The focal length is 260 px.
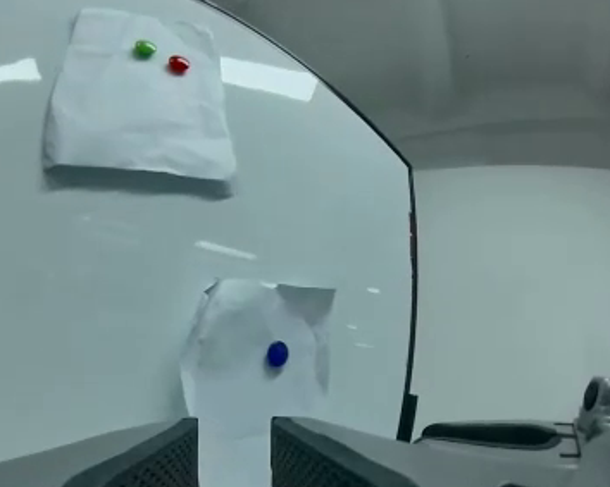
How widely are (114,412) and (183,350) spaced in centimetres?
8.6

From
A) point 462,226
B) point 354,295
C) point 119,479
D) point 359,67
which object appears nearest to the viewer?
point 119,479

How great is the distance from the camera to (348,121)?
56.3cm

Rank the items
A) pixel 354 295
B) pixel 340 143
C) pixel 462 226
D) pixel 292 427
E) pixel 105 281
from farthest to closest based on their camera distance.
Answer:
pixel 462 226, pixel 340 143, pixel 354 295, pixel 105 281, pixel 292 427

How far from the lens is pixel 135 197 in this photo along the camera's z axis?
22.2cm

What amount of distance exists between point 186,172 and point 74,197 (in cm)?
11.7

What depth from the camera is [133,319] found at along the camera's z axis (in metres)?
0.188

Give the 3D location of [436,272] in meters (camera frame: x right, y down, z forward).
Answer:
(0.723, 0.140, 1.411)

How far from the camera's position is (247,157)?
0.337m

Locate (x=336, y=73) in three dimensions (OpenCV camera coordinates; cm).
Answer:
(31.2, -141.2, 208.0)

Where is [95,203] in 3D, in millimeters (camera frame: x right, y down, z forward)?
(-189, -45, 193)

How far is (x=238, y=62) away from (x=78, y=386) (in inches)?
19.39

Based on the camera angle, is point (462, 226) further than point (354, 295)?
Yes

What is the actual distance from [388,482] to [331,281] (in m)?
0.336

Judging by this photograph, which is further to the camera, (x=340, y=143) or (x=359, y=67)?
(x=359, y=67)

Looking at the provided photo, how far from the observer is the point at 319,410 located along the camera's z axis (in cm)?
30.1

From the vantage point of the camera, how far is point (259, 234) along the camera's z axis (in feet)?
1.029

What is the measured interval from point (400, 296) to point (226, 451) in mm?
419

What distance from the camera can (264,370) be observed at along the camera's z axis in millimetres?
263

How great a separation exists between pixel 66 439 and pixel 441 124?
2.605 metres

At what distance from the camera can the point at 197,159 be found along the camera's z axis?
27.4cm

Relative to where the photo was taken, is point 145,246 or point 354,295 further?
point 354,295

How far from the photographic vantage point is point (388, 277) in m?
0.495
